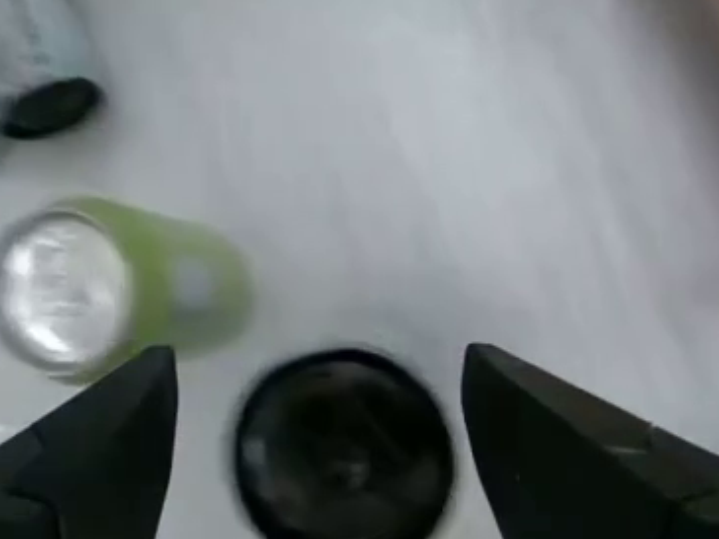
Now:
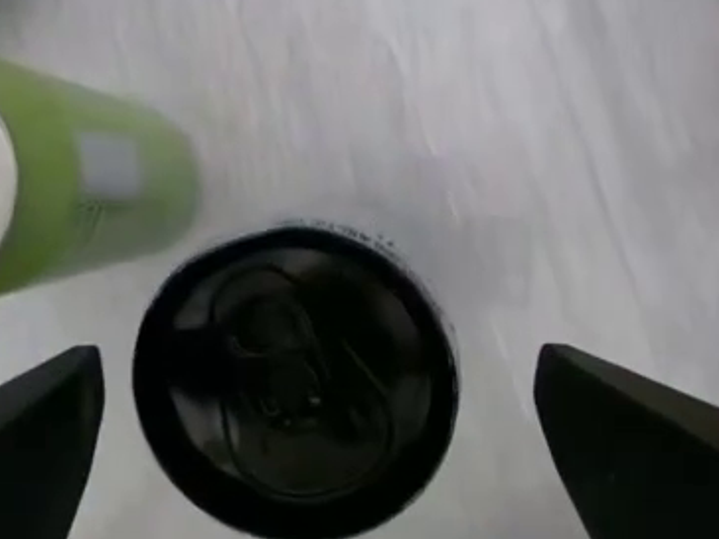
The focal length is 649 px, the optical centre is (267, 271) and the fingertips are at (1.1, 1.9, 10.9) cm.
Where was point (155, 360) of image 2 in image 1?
[240, 439]
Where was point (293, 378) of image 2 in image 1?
[337, 451]
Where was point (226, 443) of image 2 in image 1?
[290, 500]
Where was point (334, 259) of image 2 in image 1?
[370, 371]
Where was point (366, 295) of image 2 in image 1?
[392, 397]
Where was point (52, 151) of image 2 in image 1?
[152, 274]
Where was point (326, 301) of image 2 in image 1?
[363, 400]
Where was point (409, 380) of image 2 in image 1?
[427, 458]
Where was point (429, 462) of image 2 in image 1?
[430, 521]
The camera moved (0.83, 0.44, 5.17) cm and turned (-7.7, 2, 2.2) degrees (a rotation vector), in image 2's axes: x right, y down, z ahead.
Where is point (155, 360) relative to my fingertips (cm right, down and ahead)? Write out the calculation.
Same point in image 1: (240, 439)
Lens distortion: small
With the camera's turn undone = (240, 439) rotated by (7.7, -2, -2.2) degrees = (223, 350)
Shift in x = 223 - 155 = 68 px
Pixels from centre = 223 - 267 = -44 px
Depth = (focal length * move right - pixels from centre * move ahead) / shift = (649 * 0.83 - (-44) * 5.17) / 68 = (538.67 - (-227.48)) / 68 = 766.15 / 68 = 11.3 cm
Right of the camera = (x - centre x) * depth / focal length = (155 - 267) * 11.3 / 649 = -2.0 cm
Down from the camera = (y - centre y) * depth / focal length = (360 - 271) * 11.3 / 649 = 1.5 cm
Offset = (right, down, depth) - fingertips = (-2.0, 1.5, 11.3) - (1.1, 1.9, 10.9) = (-3.1, -0.4, 0.4) cm
If I closed now, would that point be between the fingertips? maybe
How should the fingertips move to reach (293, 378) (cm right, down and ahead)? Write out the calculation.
Same point in image 1: (337, 451)
Lens distortion: small
With the camera's turn undone = (337, 451) rotated by (7.7, -2, -2.2) degrees = (318, 357)
Shift in x = 318 - 293 = 25 px
Pixels from centre = 318 - 267 = 51 px
Depth = (focal length * move right - pixels from centre * move ahead) / shift = (649 * 0.83 - 51 * 5.17) / 25 = (538.67 - 263.67) / 25 = 275 / 25 = 11.0 cm
Right of the camera = (x - centre x) * depth / focal length = (293 - 267) * 11.0 / 649 = 0.4 cm
Down from the camera = (y - centre y) * depth / focal length = (378 - 271) * 11.0 / 649 = 1.8 cm
Offset = (right, down, depth) - fingertips = (0.4, 1.8, 11.0) - (1.1, 1.9, 10.9) = (-0.7, -0.1, 0.1) cm
If I closed now, would that point be between the fingertips? yes
